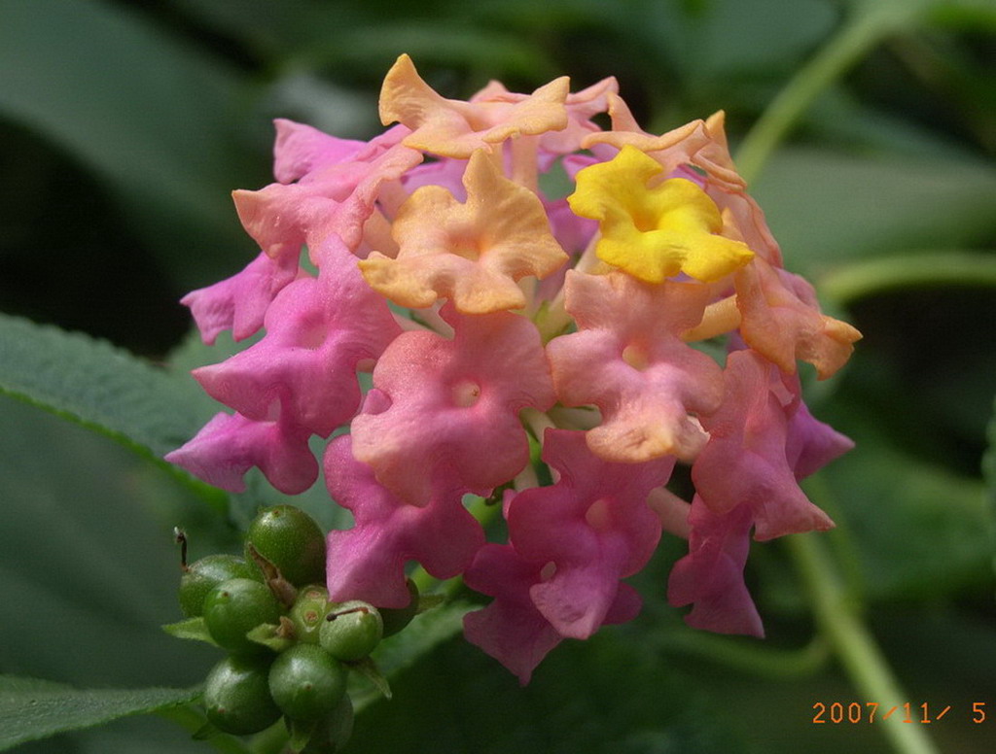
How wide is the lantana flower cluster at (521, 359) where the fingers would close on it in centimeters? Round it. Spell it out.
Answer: Three centimetres
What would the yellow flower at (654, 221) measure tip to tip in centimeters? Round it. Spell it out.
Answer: One centimetre
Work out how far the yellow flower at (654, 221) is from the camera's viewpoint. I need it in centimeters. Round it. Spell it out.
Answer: Ten centimetres
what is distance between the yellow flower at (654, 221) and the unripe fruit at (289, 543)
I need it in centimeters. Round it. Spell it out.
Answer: Three centimetres
